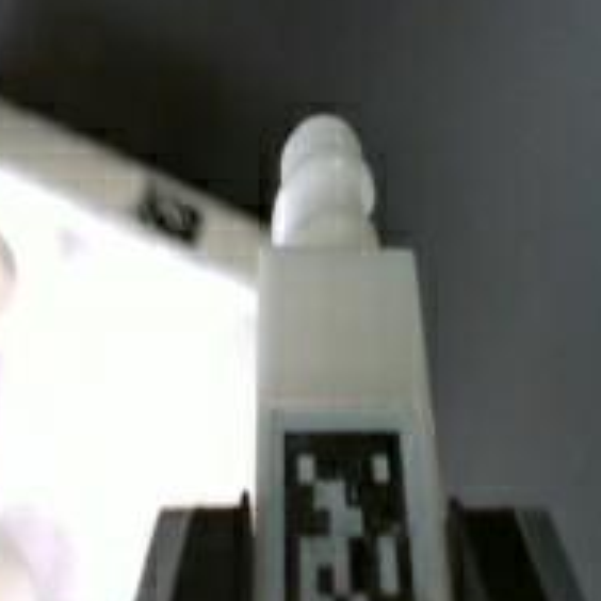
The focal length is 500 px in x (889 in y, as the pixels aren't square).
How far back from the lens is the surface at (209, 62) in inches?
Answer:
7.3
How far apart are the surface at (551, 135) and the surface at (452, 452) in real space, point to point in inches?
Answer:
3.4
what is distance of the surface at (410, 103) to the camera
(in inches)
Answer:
7.3
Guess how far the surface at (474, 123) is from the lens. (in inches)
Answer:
7.4
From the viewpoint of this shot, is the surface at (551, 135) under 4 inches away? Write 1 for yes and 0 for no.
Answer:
0
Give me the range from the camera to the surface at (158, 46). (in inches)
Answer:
7.3
